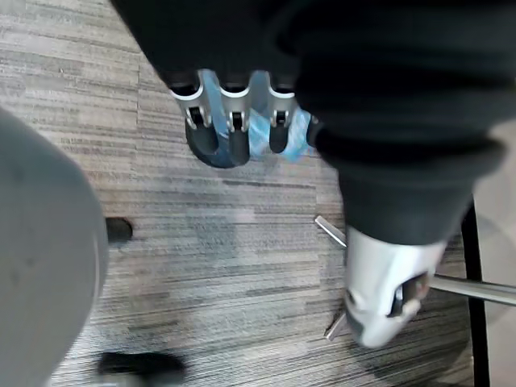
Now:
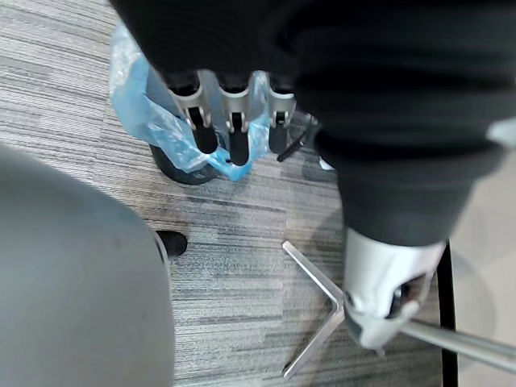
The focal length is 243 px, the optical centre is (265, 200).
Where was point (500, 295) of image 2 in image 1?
out of view
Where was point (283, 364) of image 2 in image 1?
[325, 327]
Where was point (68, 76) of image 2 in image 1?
[98, 70]
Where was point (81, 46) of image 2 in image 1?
[106, 37]
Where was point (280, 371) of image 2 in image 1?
[323, 333]
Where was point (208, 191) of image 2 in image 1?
[241, 173]
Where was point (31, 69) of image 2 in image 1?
[62, 65]
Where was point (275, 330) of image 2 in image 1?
[314, 298]
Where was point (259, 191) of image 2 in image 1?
[288, 169]
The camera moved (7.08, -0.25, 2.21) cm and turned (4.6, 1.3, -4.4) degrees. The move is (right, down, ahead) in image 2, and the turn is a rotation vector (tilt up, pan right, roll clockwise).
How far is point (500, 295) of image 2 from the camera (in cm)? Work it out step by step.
Match in image 1: out of view, so can't triangulate
Depth by eye: about 68.4 cm
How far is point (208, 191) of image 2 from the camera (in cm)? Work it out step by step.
Match in image 1: (241, 173)
Lens distortion: small
Corrected for the turn = (241, 173) rotated by (-4.6, -1.3, 4.4) degrees = (237, 191)
Shift in x = 237 - 208 = 29 px
Pixels from centre = 237 - 265 = -28 px
Depth = (focal length * move right - pixels from centre * move ahead) / shift = (243 * 7.08 - (-28) * 2.21) / 29 = (1720.44 - (-61.88)) / 29 = 1782.32 / 29 = 61.5 cm
